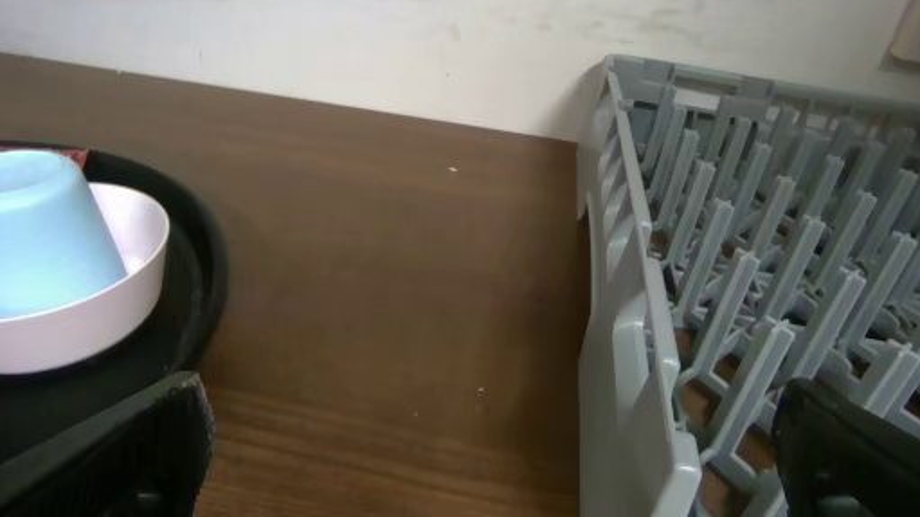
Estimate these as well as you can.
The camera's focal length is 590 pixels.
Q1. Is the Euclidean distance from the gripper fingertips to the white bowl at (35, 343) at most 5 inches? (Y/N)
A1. N.

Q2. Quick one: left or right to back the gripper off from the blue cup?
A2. Right.

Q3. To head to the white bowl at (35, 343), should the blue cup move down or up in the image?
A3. Down.

